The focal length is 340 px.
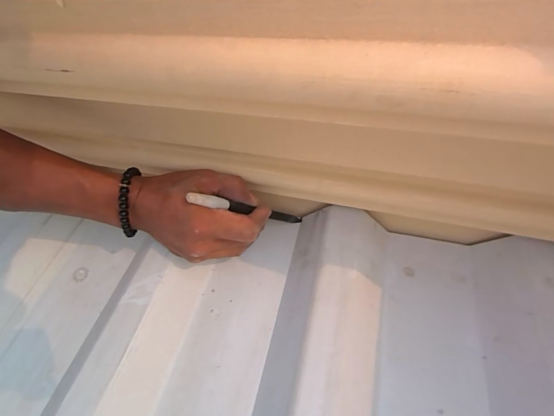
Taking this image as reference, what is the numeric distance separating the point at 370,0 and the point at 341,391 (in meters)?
0.243

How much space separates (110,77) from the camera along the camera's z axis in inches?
7.51

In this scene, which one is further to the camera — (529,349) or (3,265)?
(3,265)

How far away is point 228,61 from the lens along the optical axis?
16.9cm

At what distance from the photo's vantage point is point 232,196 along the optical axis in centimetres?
29.8

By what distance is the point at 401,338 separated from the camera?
30.0cm

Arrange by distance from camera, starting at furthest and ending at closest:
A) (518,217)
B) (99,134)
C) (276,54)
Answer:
(99,134) → (518,217) → (276,54)

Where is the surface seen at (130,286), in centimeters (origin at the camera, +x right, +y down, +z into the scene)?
(-13.6, 7.3, 29.9)

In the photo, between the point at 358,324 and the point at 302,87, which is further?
the point at 358,324

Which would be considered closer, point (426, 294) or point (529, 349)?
point (529, 349)

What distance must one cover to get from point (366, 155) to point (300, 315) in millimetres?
142

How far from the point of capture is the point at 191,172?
293mm

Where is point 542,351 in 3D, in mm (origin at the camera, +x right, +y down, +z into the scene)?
(190, 103, 265)

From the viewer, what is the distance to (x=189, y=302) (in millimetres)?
313

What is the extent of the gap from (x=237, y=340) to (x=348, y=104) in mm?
222

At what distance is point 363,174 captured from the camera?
0.926 ft

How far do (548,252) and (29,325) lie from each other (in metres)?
0.476

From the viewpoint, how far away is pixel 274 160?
297mm

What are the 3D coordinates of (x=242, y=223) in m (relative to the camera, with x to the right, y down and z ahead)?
(-0.030, 0.013, 0.281)

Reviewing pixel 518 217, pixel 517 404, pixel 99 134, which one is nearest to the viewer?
pixel 517 404

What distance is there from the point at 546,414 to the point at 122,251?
14.81 inches

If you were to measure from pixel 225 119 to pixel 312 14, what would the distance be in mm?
128

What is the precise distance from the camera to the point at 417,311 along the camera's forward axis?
0.316 metres
